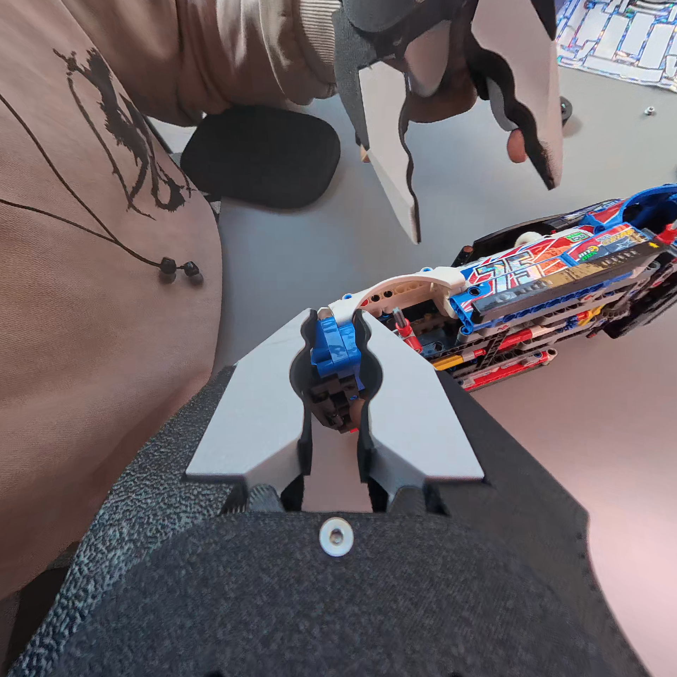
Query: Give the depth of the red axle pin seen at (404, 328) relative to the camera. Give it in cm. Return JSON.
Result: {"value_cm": 15.2}
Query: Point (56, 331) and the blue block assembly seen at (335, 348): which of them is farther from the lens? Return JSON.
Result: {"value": "point (56, 331)"}
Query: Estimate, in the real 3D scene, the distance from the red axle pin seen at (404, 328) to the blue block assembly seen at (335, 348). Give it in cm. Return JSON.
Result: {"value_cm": 4.0}
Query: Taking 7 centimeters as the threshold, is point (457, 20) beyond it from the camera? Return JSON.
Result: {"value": true}
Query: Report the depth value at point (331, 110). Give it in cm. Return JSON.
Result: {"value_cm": 36.0}
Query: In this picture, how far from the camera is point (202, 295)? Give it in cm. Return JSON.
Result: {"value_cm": 26.7}
